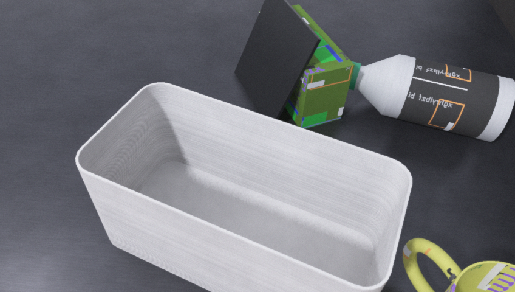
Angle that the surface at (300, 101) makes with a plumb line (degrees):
0 degrees
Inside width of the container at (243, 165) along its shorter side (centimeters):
9.9 cm
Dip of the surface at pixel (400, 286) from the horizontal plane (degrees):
0 degrees
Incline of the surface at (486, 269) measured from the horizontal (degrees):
89 degrees
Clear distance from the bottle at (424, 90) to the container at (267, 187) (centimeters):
13.7 cm
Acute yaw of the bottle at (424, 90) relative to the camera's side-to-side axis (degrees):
19 degrees
